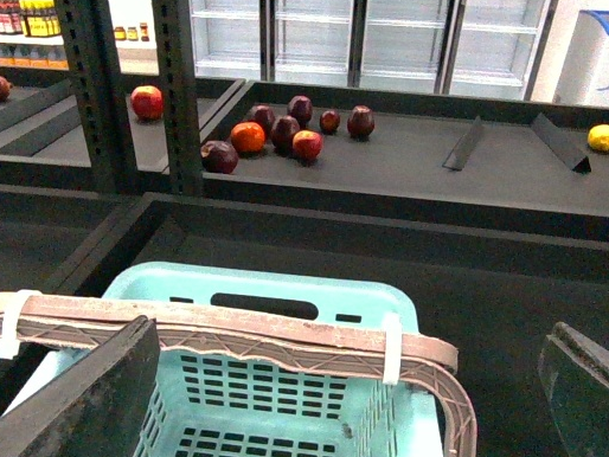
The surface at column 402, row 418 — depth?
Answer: 14.3 inches.
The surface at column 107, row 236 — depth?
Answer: 29.4 inches.
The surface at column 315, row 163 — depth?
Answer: 47.5 inches.
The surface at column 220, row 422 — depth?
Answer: 21.0 inches.
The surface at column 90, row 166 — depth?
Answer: 37.0 inches.
